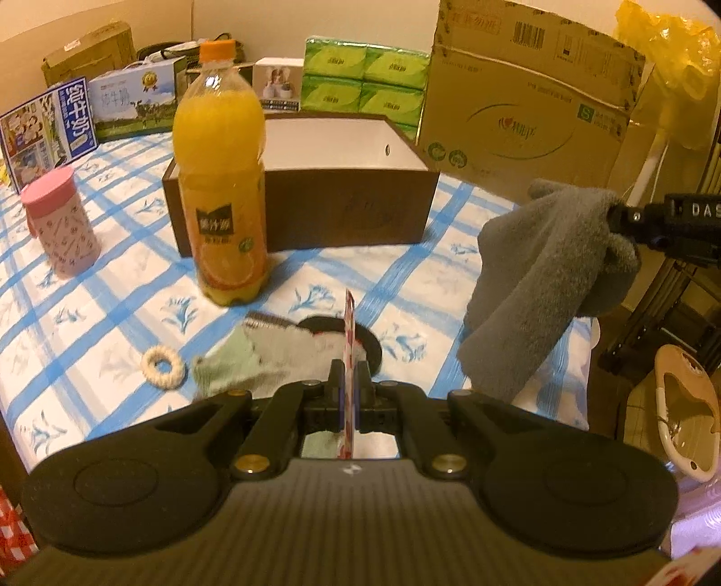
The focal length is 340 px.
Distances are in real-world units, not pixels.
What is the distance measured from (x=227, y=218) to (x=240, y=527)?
0.935 feet

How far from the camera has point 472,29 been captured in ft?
1.490

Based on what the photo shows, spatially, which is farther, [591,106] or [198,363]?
[591,106]

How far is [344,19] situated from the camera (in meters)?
1.019

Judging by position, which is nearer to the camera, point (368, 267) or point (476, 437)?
point (476, 437)

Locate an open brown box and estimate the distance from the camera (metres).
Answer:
(307, 198), 0.388 metres

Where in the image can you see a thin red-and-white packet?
[348, 329]

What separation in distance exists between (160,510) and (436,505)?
48 millimetres

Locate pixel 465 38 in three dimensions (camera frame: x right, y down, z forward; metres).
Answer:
(0.210, -0.458, 0.475)

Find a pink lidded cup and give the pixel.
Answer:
(61, 220)

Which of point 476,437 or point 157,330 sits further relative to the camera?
point 157,330

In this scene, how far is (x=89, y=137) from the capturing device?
0.647 metres

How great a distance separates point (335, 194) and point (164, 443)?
1.189 ft

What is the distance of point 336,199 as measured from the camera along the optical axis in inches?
15.68

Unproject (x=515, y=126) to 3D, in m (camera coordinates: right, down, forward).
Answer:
(0.308, -0.299, 0.530)

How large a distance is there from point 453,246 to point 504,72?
1.155 feet

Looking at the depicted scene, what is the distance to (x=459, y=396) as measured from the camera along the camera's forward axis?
0.092 meters

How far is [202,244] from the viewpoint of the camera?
12.15 inches

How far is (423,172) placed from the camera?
0.396 meters

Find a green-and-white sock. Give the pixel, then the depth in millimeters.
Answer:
(253, 356), 276 millimeters

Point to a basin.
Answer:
(685,415)

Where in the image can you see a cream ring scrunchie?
(163, 368)

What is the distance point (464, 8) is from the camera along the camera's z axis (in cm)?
43.4
